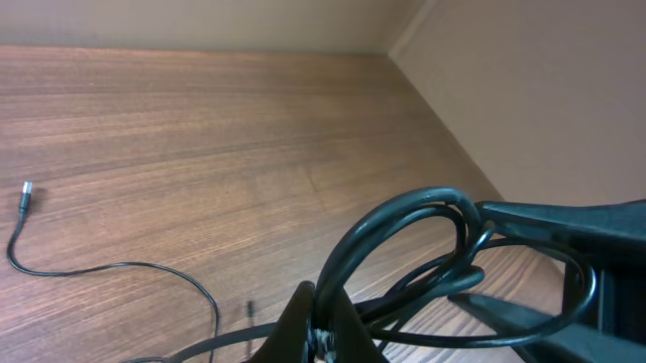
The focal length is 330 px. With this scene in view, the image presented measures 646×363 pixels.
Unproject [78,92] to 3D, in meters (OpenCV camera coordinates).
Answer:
(-0.339, -0.125, 0.447)

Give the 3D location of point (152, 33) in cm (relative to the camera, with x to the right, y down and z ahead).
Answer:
(-28.7, -25.0, 54.5)

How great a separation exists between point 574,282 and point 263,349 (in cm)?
15.9

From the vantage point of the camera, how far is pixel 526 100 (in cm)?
69.8

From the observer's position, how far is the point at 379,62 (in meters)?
0.884

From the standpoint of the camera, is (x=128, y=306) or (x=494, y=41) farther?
(x=494, y=41)

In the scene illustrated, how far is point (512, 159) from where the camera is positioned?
74.3 cm

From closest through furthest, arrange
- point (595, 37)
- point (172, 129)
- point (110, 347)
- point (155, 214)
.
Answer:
point (110, 347) → point (155, 214) → point (172, 129) → point (595, 37)

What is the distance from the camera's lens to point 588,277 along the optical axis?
0.140 m

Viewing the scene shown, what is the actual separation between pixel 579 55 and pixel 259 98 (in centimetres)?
61.0

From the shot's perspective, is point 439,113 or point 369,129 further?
point 439,113

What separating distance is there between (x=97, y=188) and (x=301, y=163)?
28.9 cm

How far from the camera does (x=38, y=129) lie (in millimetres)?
396

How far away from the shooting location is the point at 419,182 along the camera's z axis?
26.37 inches

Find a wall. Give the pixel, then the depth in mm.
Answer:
(545, 91), 667 mm

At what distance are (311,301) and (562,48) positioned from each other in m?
0.781

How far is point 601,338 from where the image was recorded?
0.334 ft

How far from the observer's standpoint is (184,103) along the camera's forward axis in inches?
20.34
